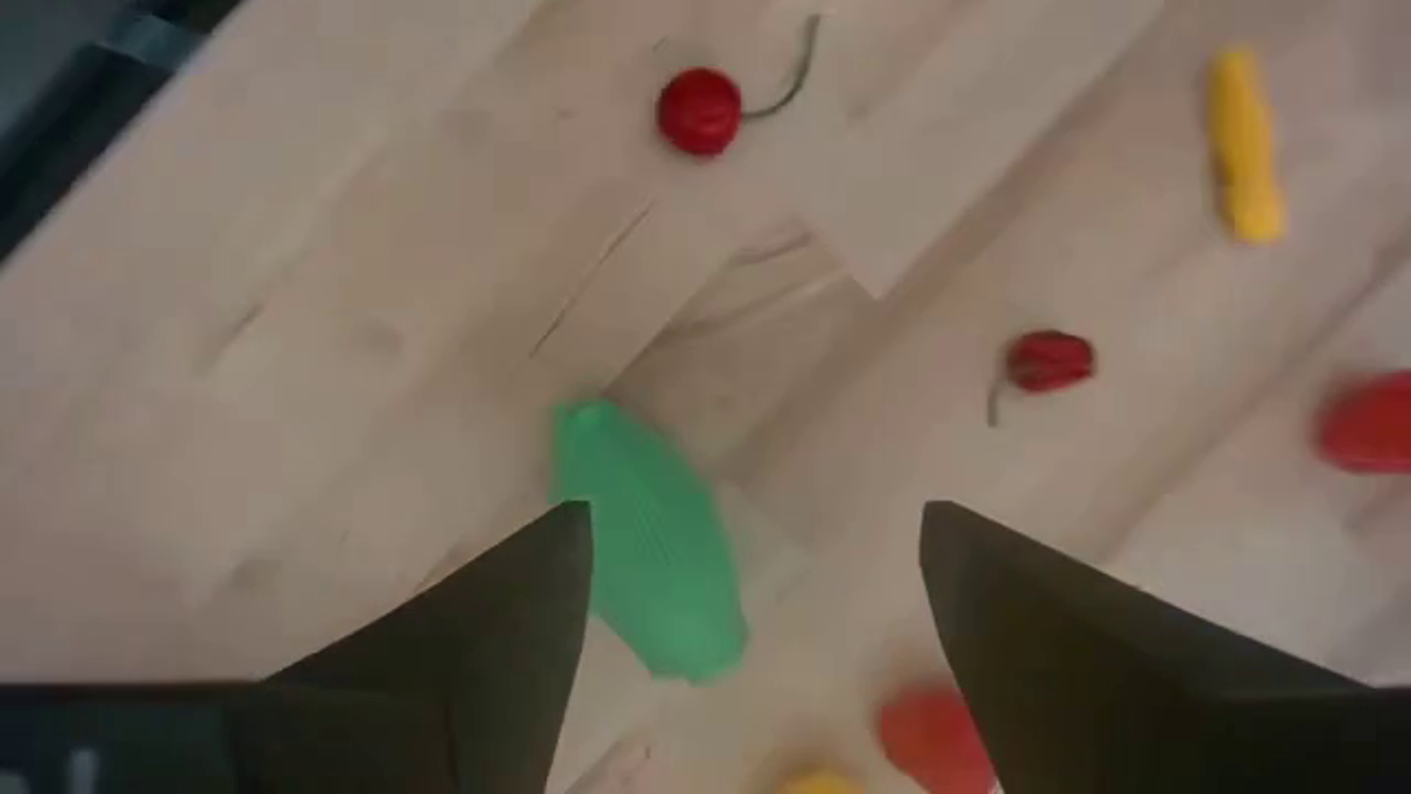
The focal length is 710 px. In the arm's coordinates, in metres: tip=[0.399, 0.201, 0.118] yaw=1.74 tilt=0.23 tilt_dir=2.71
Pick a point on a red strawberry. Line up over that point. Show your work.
Red strawberry: at (1363, 433)
Where the gripper would land: (680, 390)
Offset right in the image ≈ 0.254 m
Offset up in the image ≈ -0.020 m
Image right, in the arm's axes = (cos(yaw), sin(yaw)) = (cos(1.74), sin(1.74)) = (-0.168, 0.986)
Image up, in the arm's axes = (-sin(yaw), cos(yaw)) = (-0.986, -0.168)
Move = offset right × image right + offset up × image up = 0.254 × (-0.168, 0.986) + (-0.020) × (-0.986, -0.168) = (-0.023, 0.254) m
Target = tip + move = (0.399, 0.201) + (-0.023, 0.254) = (0.376, 0.455) m
Distance to move = √((-0.023)² + 0.254²) = 0.255 m
Lined up before moving (within 0.02 m)? 0.255 ≥ 0.02, so no
